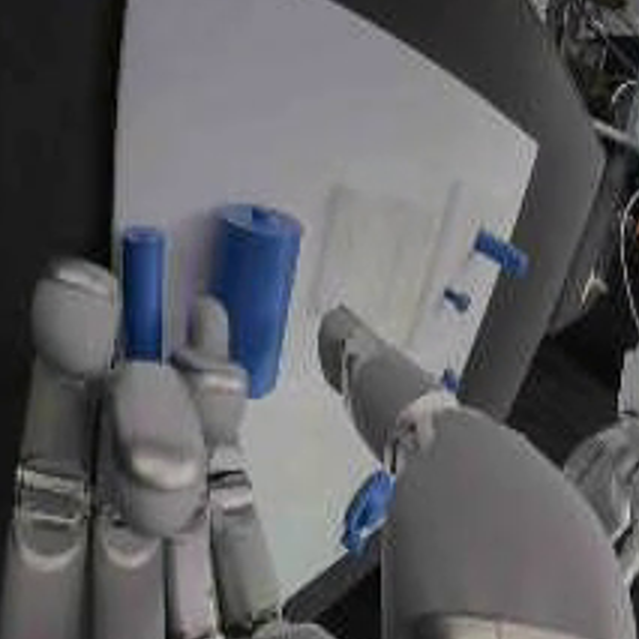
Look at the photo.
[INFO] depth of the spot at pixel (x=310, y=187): 191 millimetres
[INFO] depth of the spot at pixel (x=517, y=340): 593 millimetres
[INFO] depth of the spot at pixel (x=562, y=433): 1725 millimetres
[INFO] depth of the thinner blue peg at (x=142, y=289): 127 millimetres
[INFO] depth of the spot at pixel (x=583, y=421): 1844 millimetres
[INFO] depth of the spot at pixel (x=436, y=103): 234 millimetres
